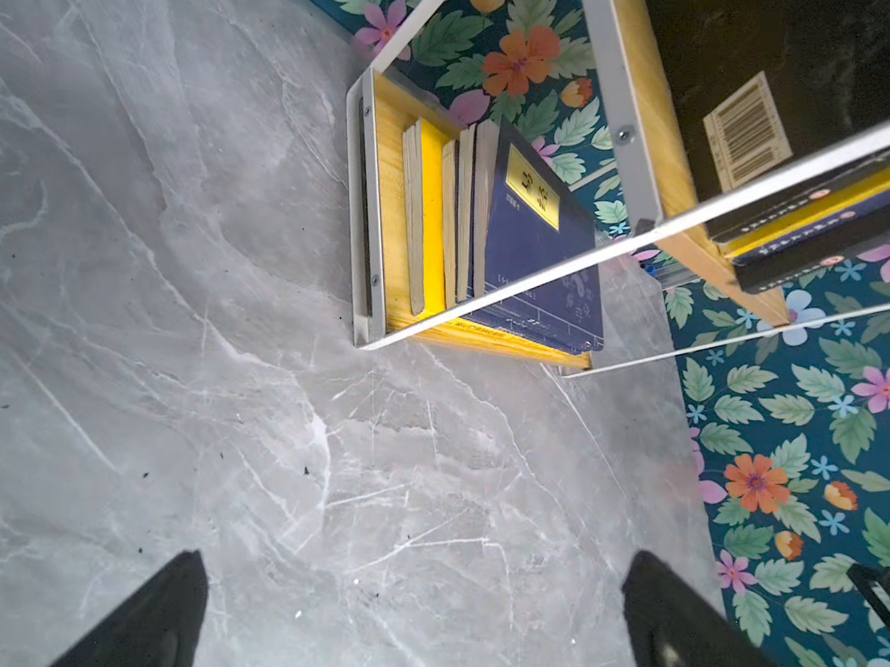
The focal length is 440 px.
Compared with the fingertips, the yellow label at x=525, y=180 sits off to the side by 9 centimeters to the right.
To be level with the yellow label at x=525, y=180, the gripper must still advance 30 centimeters.
Seen from the hand camera, aiming at the yellow label at x=525, y=180 calls for a shift up.
